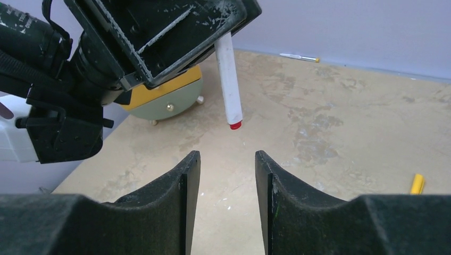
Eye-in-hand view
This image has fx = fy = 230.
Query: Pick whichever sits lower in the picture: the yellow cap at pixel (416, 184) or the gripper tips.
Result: The yellow cap at pixel (416, 184)
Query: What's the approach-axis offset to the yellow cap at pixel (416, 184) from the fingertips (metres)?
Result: 0.088 m
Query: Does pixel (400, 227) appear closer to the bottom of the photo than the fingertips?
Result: Yes
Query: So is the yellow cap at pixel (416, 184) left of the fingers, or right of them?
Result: Right
